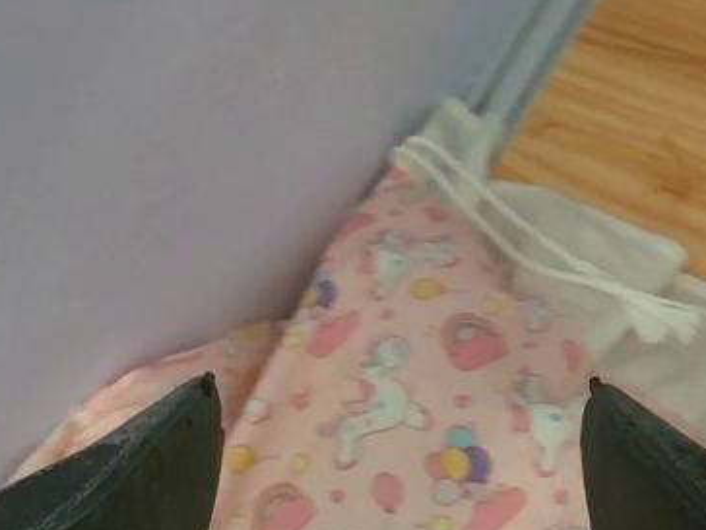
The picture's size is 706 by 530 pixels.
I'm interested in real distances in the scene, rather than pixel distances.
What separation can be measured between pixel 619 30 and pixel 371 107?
0.187 m

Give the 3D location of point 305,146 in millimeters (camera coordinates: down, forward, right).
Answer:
(-62, 453, -24)

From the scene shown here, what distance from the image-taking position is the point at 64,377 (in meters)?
0.392

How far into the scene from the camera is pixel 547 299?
48.0 centimetres

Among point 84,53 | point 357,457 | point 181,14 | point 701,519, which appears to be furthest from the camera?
point 357,457

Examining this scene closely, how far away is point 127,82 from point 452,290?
18.4 centimetres

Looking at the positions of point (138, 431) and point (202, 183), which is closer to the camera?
point (138, 431)

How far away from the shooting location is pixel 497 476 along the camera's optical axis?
0.373 meters

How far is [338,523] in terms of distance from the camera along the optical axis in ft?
1.283

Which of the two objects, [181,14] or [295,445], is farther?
[295,445]

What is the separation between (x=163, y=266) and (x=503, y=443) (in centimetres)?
18.1

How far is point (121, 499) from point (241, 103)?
325 mm

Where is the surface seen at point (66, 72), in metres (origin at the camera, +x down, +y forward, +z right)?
(-0.071, 0.324, -0.106)

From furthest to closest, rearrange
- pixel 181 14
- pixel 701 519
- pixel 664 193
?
pixel 664 193 > pixel 181 14 > pixel 701 519

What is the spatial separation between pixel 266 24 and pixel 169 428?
0.306 meters

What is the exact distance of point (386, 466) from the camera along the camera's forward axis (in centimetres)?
39.0

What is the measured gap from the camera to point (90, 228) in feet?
1.200

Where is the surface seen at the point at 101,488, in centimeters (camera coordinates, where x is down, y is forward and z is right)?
(2.5, 9.5, -2.8)

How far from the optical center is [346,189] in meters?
0.502

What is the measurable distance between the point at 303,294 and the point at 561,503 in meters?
0.213

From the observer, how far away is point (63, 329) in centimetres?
37.9

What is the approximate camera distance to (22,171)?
0.328 meters
